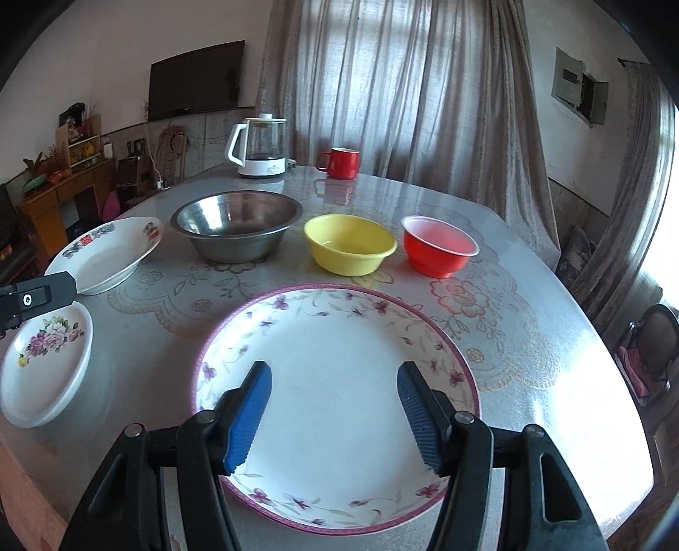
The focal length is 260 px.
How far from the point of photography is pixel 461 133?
130.6 centimetres

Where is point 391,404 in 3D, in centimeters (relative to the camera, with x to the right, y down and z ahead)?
(4.3, 8.0, 17.8)

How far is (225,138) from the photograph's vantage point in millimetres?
1665

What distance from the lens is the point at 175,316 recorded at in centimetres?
21.7

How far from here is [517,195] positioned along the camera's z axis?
1341 mm

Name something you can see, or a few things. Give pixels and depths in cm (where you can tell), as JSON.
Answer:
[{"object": "pink-rimmed plate", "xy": [340, 382], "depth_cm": 18.3}, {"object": "steel bowl", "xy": [236, 231]}, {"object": "red bowl", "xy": [440, 246]}, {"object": "yellow bowl", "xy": [350, 244], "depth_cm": 35.1}]

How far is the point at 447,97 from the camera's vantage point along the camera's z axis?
120.7 centimetres

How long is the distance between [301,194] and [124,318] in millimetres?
427

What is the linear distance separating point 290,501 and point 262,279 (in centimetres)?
22.1

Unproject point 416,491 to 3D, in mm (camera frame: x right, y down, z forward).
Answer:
(49, 117, 118)

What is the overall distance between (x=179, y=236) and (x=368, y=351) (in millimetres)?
319

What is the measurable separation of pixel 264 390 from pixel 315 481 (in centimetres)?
7.7

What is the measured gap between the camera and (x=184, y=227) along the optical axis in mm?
273

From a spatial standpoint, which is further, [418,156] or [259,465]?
[418,156]

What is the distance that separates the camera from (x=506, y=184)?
1.30 metres

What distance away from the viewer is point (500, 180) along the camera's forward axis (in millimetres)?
1324

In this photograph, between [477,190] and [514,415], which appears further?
[477,190]

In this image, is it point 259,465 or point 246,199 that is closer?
point 259,465
